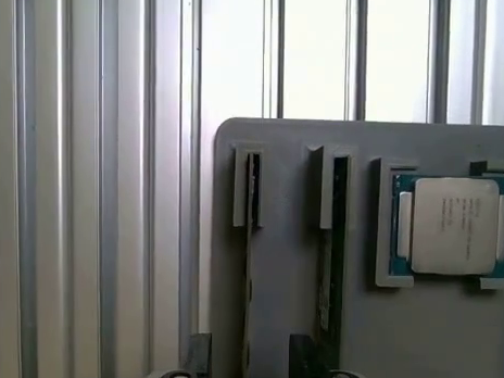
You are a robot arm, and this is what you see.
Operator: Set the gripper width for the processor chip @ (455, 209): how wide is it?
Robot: That'd be about 3.8 cm.
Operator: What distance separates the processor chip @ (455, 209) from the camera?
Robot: Its depth is about 18.7 cm.
